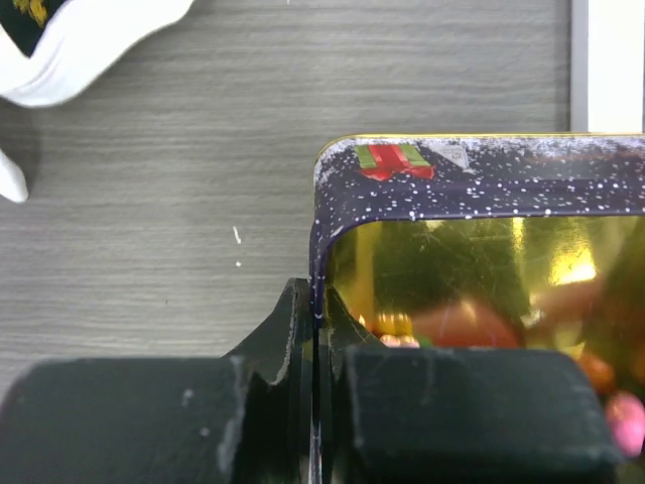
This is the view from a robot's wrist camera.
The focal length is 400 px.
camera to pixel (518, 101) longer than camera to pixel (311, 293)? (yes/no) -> Yes.
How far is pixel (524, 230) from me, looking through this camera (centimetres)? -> It's 17.0 cm away.
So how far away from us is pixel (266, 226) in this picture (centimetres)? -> That's 24.3 cm.
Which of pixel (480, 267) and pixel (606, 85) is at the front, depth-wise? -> Pixel (480, 267) is closer.
